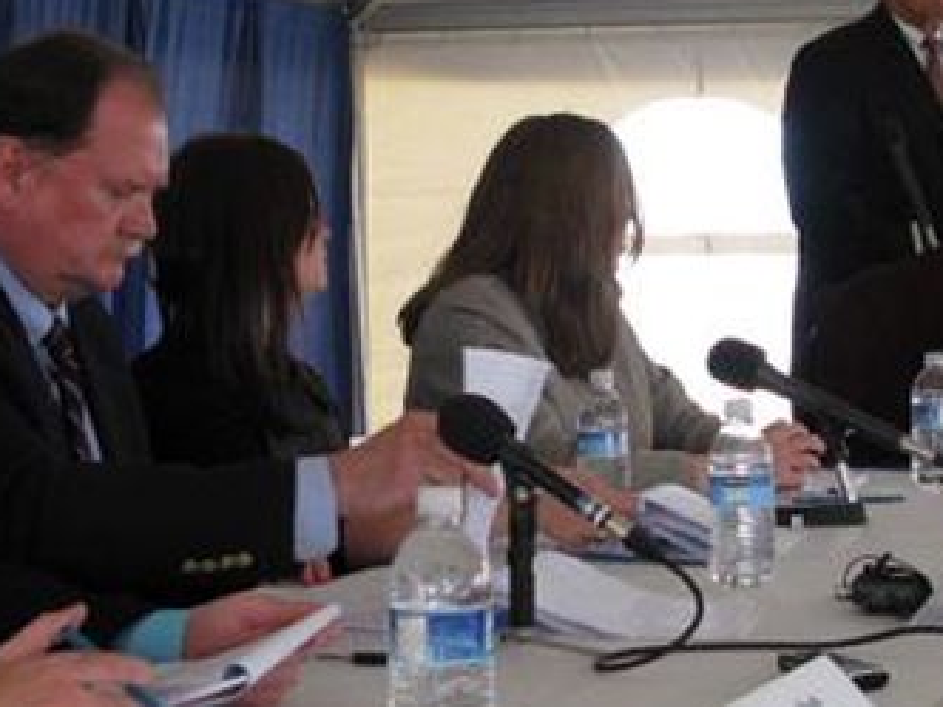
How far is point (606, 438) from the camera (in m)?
2.54
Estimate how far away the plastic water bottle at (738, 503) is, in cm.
199.5
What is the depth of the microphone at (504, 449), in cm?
153.2
